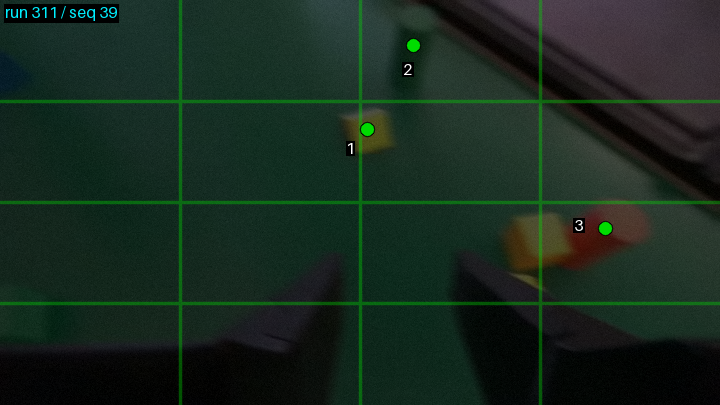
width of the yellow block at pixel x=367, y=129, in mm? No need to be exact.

34 mm

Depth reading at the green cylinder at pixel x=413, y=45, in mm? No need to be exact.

293 mm

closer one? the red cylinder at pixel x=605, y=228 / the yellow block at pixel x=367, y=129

the red cylinder

